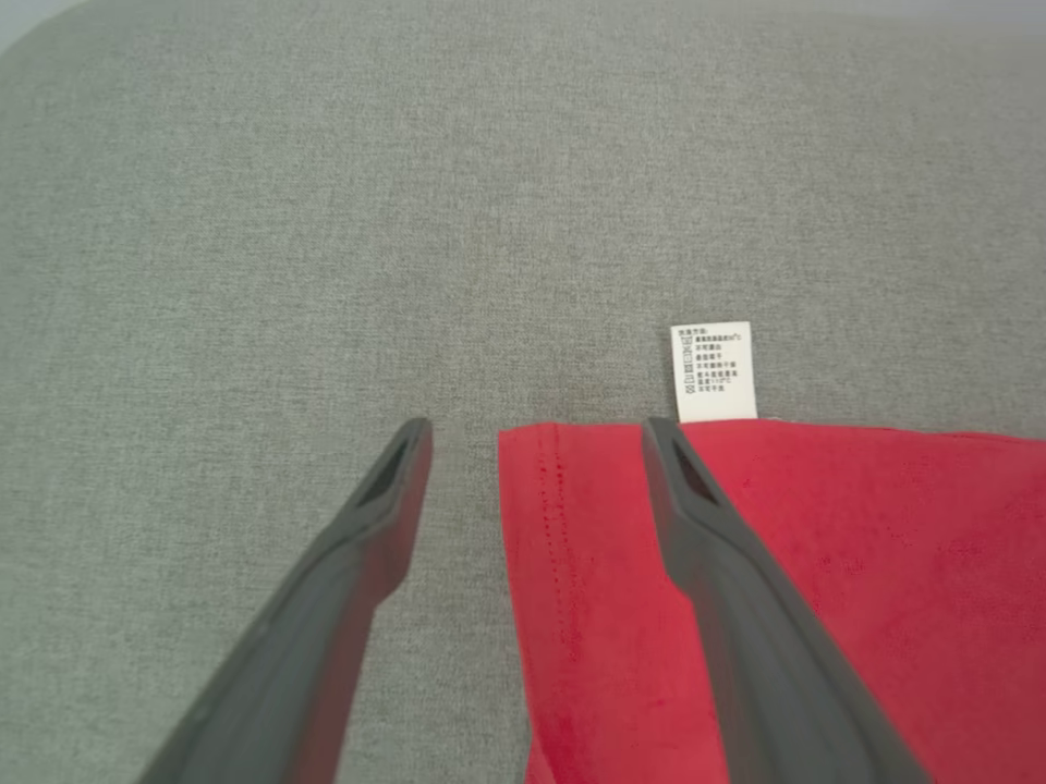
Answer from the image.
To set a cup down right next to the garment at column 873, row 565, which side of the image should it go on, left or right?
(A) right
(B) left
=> A
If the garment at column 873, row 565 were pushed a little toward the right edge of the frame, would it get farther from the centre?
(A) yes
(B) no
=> A
